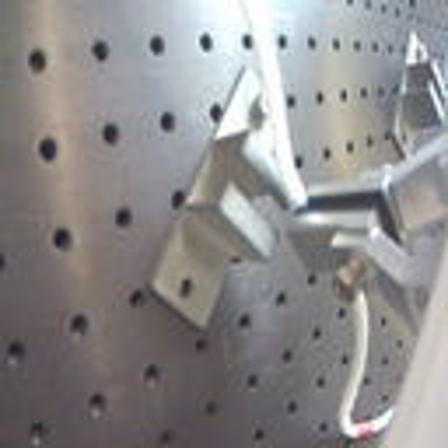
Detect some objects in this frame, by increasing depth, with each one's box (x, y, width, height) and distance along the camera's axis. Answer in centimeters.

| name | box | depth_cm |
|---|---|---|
| metal bracket | [150, 70, 137, 259] | 14.3 |
| metal bracket | [392, 32, 56, 126] | 24.9 |

